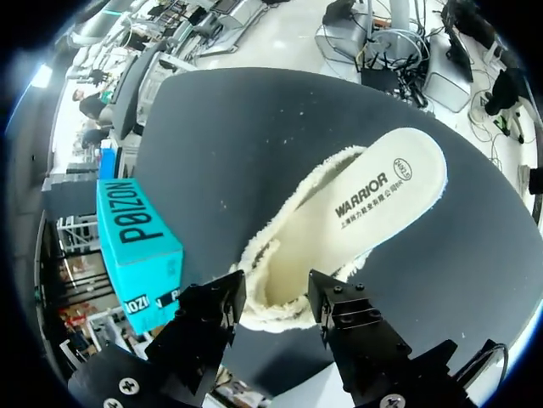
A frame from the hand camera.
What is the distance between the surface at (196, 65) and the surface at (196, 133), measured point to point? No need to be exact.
~1.98 m.
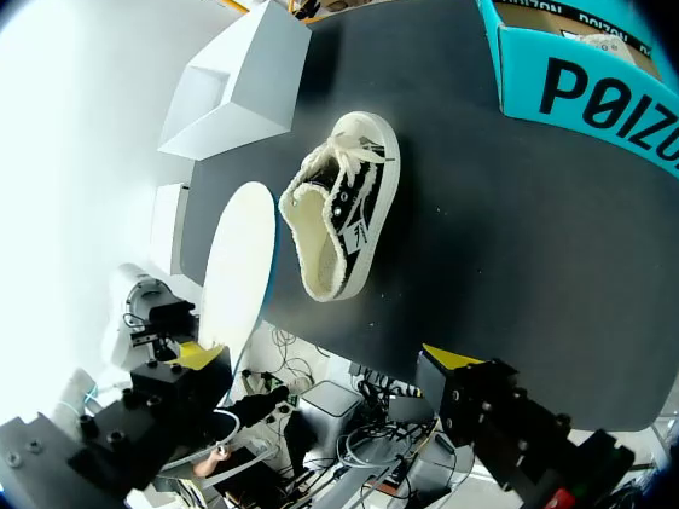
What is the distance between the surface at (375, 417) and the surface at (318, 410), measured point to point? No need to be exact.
~0.27 m.
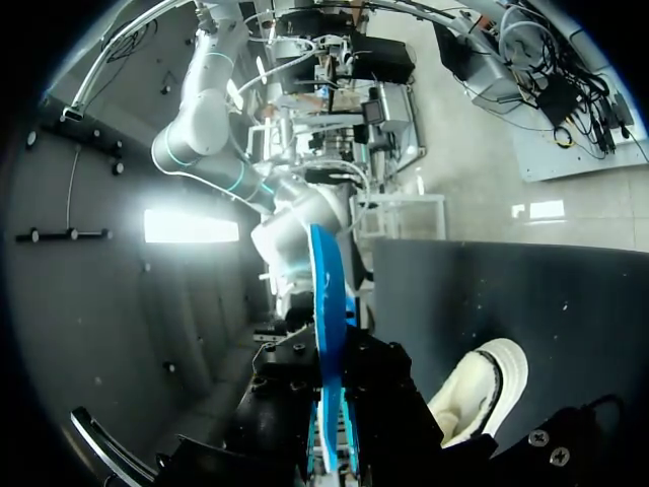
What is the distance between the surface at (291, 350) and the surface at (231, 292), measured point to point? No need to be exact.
~5.11 m.
